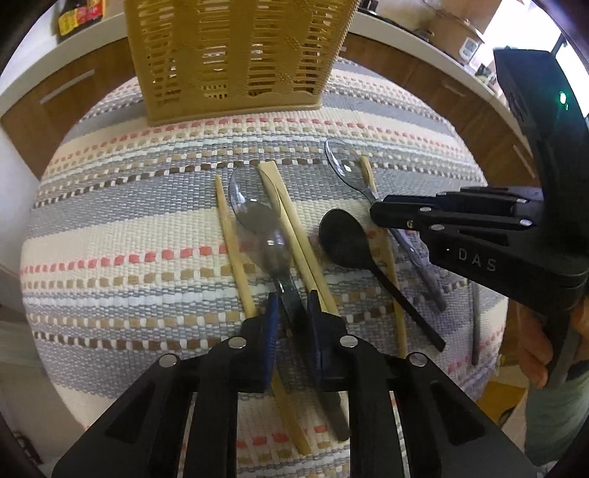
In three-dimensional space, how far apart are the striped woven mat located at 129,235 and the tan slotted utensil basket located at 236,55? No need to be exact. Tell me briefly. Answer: approx 0.16 m
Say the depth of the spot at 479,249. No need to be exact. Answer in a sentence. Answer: Its depth is about 0.07 m.
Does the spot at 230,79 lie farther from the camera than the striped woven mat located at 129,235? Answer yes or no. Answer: yes
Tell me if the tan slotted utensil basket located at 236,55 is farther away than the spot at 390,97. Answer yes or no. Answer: no
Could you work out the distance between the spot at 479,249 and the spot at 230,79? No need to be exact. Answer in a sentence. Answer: The distance is about 0.21 m.
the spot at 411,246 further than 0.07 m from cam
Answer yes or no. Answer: yes
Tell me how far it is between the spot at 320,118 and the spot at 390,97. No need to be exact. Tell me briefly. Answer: About 0.16 m apart.
